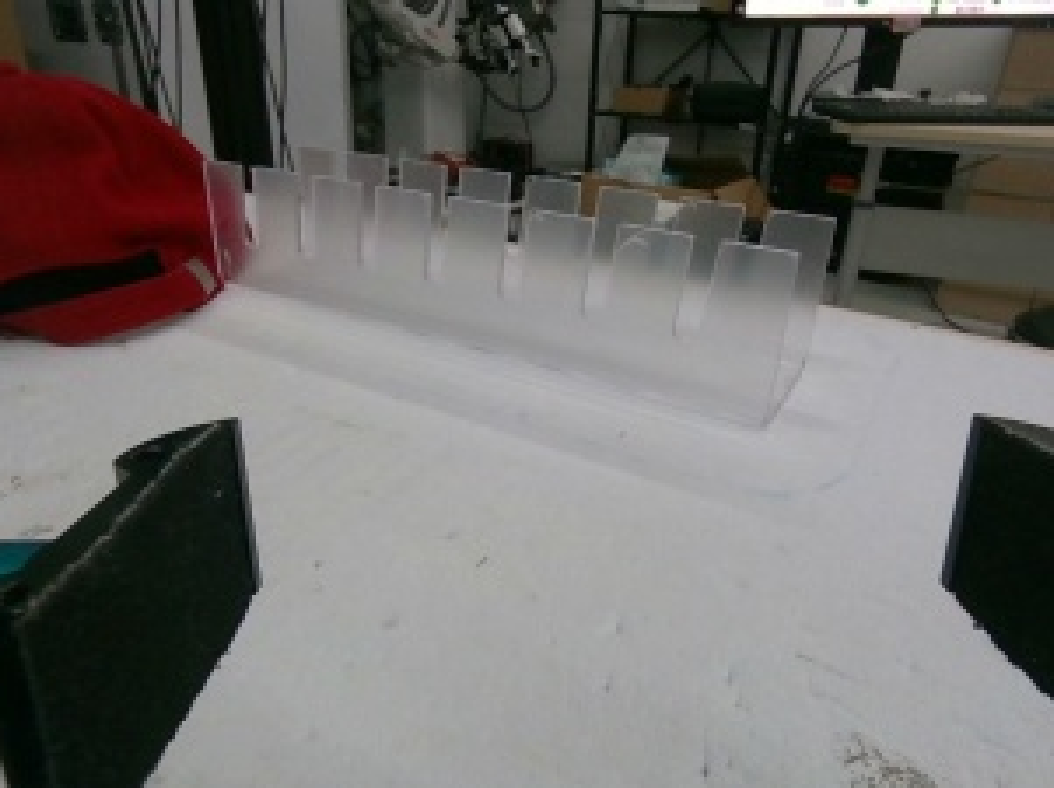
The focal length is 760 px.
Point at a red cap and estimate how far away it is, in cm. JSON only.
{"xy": [29, 232], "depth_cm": 32.5}
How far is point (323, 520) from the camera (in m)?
0.225
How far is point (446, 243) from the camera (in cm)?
32.7
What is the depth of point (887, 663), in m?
0.179
